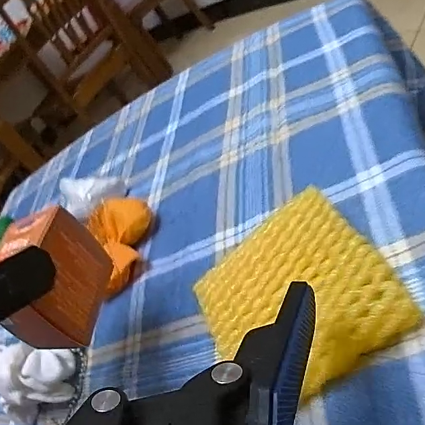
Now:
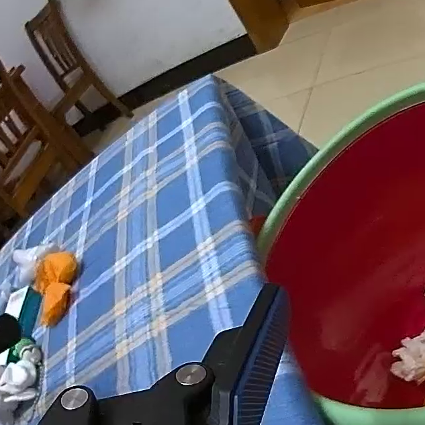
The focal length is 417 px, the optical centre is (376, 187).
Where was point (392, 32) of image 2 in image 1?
out of view
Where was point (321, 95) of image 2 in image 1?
out of view
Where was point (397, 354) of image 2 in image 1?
out of view
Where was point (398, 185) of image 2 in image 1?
out of view
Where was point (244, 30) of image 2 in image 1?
out of view
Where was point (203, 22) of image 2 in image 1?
out of view
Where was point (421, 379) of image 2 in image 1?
out of view
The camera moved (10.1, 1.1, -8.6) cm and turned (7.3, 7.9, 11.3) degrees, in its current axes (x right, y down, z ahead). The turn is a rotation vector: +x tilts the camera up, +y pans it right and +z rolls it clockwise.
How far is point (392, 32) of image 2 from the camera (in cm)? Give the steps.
Match in image 1: out of view, so can't triangulate
Estimated depth ~ 157.6 cm
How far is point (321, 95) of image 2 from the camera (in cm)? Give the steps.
Match in image 1: out of view, so can't triangulate
Estimated depth ~ 145.1 cm
